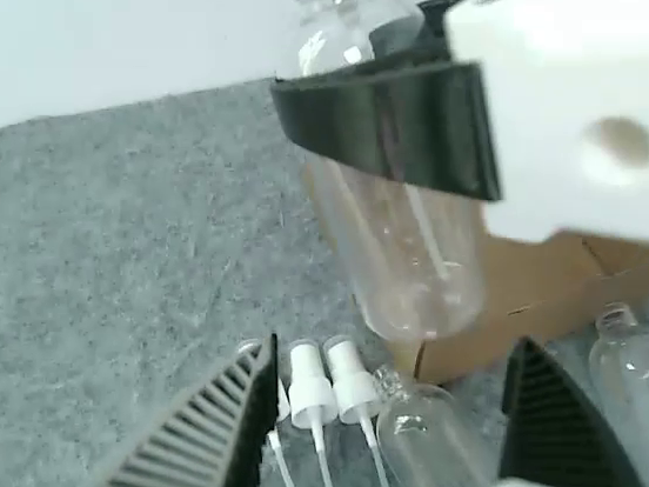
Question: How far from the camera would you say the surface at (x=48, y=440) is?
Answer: roughly 0.249 metres

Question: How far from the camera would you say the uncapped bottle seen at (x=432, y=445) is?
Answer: roughly 0.234 metres

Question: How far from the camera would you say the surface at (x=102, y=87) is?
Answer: roughly 0.434 metres

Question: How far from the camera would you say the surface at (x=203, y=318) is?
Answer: roughly 0.281 metres

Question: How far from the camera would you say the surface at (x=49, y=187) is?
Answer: roughly 0.346 metres

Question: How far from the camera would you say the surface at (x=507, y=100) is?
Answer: roughly 0.075 metres

